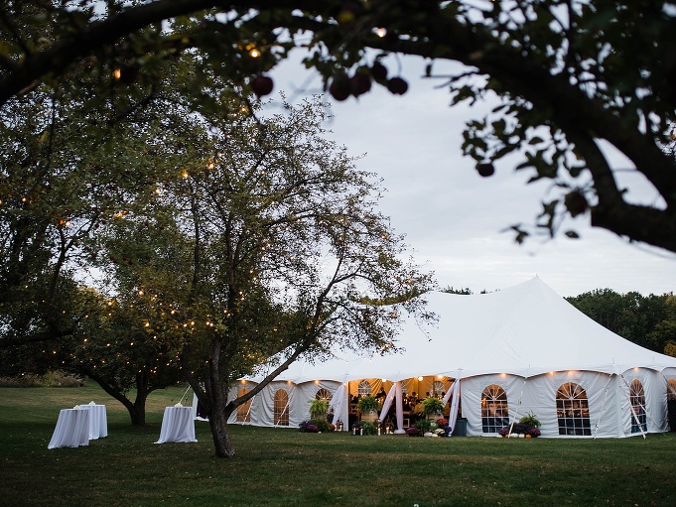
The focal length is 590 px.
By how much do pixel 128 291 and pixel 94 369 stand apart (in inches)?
452

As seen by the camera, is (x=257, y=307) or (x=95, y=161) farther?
(x=257, y=307)

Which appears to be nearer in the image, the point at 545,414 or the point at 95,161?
the point at 95,161

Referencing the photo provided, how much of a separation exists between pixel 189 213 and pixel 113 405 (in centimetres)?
3009

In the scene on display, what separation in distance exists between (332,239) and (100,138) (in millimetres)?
8002

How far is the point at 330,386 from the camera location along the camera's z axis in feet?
71.3

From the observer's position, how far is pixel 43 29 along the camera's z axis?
7.49m

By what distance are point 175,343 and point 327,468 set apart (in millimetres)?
3341

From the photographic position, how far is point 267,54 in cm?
268

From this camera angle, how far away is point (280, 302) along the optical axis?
453 inches

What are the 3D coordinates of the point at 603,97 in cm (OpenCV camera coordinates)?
(113, -66, 253)

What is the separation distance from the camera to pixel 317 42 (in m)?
2.55

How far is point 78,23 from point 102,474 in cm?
856

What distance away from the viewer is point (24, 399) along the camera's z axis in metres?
33.2

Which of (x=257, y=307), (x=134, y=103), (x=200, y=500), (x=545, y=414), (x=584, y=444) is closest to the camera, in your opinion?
(x=200, y=500)

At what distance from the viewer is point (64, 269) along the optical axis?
9604mm

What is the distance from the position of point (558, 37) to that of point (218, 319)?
8.10 m

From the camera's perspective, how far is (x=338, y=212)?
11172 mm

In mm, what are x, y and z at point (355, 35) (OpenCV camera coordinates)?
(56, -689, 1875)

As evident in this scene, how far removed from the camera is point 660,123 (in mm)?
2559

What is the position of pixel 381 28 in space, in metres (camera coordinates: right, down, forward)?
(0.17, -0.89, 2.35)

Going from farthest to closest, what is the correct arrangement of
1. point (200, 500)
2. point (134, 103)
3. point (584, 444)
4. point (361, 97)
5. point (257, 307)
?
point (584, 444) > point (257, 307) > point (134, 103) > point (200, 500) > point (361, 97)

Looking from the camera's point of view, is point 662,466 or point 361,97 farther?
point 662,466
